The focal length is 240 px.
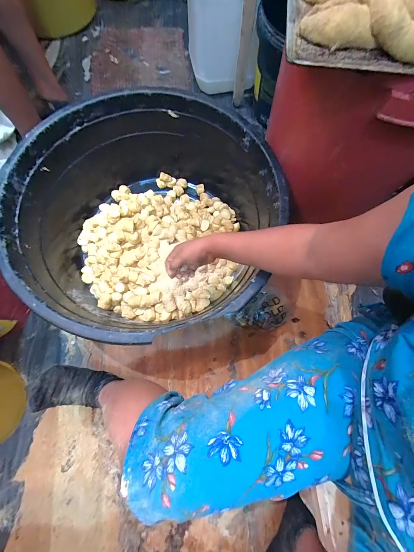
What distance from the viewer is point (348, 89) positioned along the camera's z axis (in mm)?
354

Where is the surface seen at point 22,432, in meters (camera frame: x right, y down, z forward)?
(-0.511, 0.436, 0.638)

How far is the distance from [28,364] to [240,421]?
71.4cm

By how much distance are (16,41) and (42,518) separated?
1401 millimetres

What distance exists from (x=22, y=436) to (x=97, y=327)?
47.0cm

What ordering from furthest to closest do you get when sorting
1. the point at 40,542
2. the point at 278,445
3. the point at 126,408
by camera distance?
the point at 40,542 → the point at 126,408 → the point at 278,445

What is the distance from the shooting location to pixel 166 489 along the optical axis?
0.256m

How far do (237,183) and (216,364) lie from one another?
2.109ft

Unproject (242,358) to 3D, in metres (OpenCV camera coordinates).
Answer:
(0.112, 0.264, 0.734)

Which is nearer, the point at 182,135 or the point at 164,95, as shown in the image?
the point at 164,95

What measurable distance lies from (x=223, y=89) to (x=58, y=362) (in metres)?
1.169

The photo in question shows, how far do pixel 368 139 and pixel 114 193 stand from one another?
757mm

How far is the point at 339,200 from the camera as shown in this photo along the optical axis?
2.003 ft

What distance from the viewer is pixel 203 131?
0.763 meters

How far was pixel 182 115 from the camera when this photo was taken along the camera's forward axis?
719 mm

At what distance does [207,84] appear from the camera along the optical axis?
100.1 cm

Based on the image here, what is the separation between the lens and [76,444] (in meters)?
0.632

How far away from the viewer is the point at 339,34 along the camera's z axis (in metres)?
0.311

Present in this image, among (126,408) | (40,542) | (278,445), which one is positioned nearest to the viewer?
(278,445)

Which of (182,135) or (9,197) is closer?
(9,197)

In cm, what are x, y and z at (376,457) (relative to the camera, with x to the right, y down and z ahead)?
(18.1, 19.5, 24.0)

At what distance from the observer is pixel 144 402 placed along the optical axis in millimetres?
395

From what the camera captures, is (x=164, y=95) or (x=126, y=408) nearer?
(x=126, y=408)
